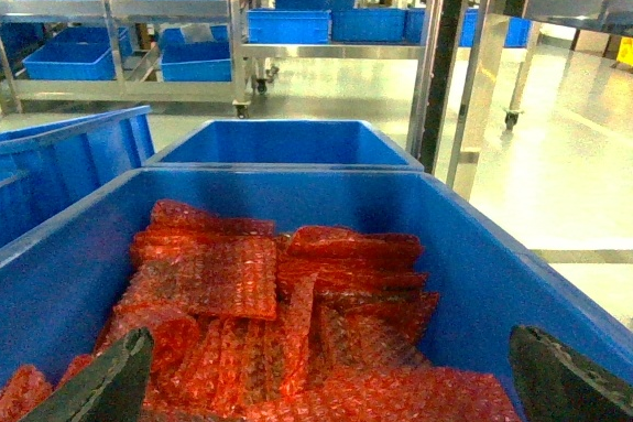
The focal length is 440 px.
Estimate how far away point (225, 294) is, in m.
0.39
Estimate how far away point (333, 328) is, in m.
0.38
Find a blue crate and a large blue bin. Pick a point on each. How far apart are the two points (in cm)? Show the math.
Blue crate: at (318, 143), depth ≈ 98.8 cm
Large blue bin: at (34, 303), depth ≈ 29.9 cm
Difference in the image plane ≈ 36.0 cm
Depth difference = 98.8 - 29.9 = 68.9 cm
Straight-line distance = sqrt(difference in the image plane^2 + depth difference^2) = sqrt(36.0^2 + 68.9^2) = 77.7 cm
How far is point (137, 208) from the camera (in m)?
0.49
